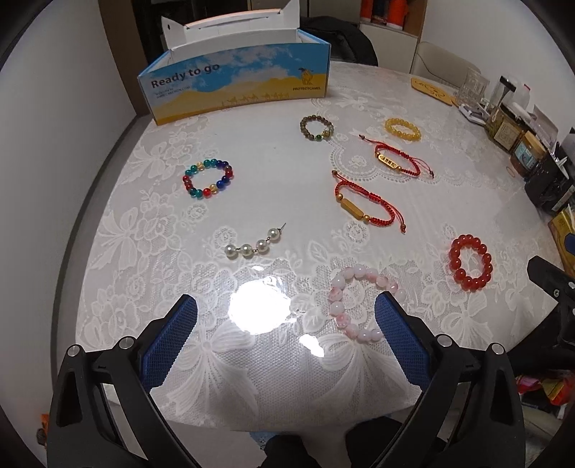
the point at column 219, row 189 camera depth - 253 mm.
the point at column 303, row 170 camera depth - 265 mm.
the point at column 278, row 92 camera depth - 344 mm.
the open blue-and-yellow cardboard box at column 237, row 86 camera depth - 318 mm.
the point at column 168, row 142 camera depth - 311 mm.
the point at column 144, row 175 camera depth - 275 mm.
